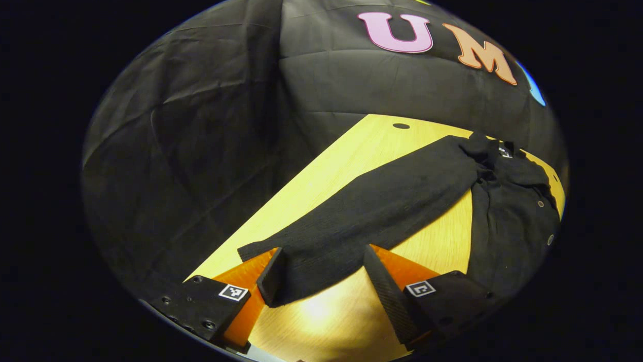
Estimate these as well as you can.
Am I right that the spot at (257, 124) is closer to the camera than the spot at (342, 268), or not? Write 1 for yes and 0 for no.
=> 0
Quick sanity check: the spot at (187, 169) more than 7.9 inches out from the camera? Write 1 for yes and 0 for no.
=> 1
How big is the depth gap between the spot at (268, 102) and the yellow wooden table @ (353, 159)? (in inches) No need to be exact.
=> 11 inches
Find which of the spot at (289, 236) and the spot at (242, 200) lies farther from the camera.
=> the spot at (242, 200)
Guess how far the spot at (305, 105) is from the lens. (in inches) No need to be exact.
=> 26 inches
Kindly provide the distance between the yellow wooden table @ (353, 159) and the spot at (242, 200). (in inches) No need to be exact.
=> 16 inches
